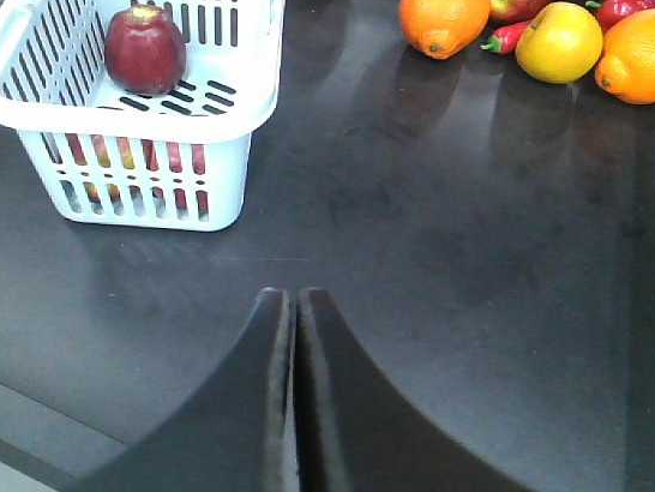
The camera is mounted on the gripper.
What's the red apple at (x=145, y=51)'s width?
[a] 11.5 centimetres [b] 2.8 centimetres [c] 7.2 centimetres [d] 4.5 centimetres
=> c
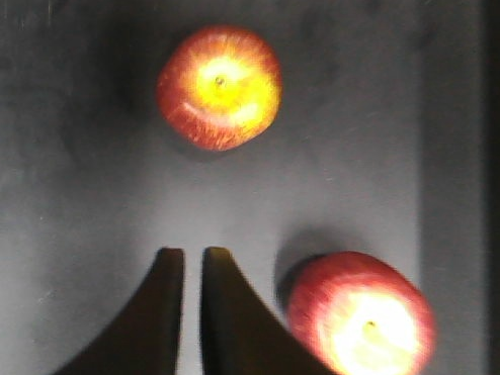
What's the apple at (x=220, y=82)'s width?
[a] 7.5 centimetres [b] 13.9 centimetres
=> a
